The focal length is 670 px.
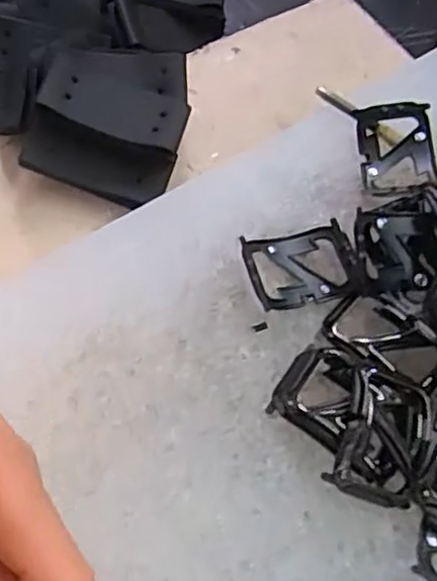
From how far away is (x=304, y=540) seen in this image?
8.58 inches

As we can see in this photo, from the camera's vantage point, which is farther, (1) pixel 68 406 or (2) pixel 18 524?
(1) pixel 68 406

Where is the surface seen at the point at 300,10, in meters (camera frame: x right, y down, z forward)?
(0.044, -0.146, 0.337)

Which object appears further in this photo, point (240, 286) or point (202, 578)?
point (240, 286)

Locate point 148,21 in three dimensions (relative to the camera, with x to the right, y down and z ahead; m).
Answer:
(-0.033, -0.130, 0.306)

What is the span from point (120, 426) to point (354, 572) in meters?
0.080

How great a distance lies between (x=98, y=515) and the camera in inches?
8.32

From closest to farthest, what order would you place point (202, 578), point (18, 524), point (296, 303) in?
point (18, 524)
point (202, 578)
point (296, 303)

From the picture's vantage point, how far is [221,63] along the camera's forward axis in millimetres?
316

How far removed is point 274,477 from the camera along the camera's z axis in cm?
22.3

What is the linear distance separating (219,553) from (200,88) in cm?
19.5

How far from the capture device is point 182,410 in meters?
0.227

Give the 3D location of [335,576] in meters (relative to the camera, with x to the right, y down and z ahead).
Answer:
(0.032, 0.081, 0.216)

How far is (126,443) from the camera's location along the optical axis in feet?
0.726

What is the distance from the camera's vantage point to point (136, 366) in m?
0.230

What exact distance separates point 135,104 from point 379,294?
0.391ft

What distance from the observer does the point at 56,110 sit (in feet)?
0.823

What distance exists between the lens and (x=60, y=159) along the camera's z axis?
0.261m

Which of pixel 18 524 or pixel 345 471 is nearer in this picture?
pixel 18 524

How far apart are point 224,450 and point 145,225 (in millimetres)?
85

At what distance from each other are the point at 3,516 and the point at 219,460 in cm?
9.6

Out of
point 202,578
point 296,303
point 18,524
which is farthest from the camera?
point 296,303
